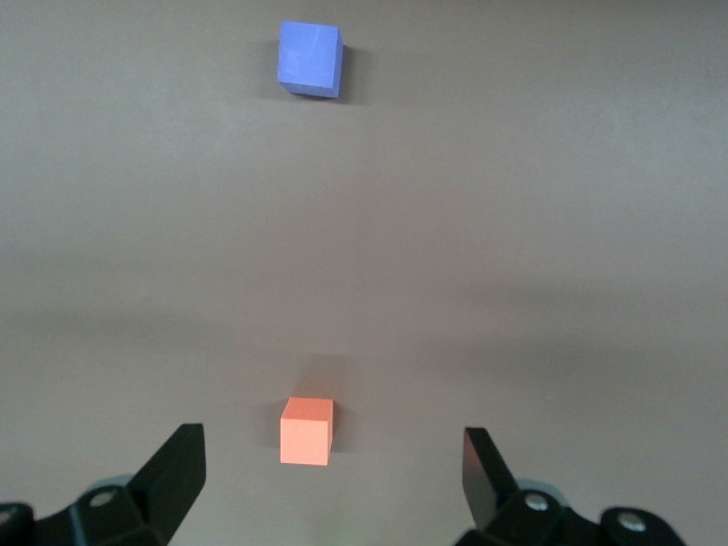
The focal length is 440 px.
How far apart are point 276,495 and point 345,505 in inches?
3.95

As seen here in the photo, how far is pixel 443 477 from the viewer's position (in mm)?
619

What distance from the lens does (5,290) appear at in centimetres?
58.2

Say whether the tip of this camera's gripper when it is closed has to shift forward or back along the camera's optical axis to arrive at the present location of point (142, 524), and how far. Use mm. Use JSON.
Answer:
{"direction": "back", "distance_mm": 59}

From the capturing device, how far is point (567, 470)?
1.997 ft

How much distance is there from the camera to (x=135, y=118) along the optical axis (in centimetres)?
52.9

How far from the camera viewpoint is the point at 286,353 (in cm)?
58.9

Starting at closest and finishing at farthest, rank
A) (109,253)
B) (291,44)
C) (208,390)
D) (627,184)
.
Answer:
(291,44), (627,184), (109,253), (208,390)

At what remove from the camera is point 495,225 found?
0.542 metres

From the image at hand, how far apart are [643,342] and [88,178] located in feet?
2.424

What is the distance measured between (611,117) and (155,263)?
588 mm

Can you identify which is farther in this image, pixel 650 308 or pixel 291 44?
pixel 650 308

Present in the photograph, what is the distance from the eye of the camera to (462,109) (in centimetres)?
51.5

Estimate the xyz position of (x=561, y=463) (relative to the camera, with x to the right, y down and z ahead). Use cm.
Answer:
(27.0, 26.2, 60.7)

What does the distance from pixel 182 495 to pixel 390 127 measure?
1.525ft

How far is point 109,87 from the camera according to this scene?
52.2cm

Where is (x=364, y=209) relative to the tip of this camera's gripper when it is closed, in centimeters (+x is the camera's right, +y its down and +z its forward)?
(0.8, -14.0, 38.0)

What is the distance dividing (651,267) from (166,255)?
0.614 meters

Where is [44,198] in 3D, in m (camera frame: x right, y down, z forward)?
(-0.409, -0.097, 0.554)

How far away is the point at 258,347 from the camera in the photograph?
588 millimetres

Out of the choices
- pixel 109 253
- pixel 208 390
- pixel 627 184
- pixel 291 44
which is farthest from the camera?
pixel 208 390

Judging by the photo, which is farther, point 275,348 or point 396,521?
point 396,521

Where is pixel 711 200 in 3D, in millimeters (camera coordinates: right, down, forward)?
(417, -90, 527)

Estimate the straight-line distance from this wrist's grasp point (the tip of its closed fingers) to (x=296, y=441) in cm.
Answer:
42.6

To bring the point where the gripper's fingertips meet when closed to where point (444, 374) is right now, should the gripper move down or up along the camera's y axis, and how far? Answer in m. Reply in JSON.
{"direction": "down", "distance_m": 0.074}

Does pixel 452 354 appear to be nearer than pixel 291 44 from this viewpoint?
No

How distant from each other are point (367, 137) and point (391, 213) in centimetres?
9.5
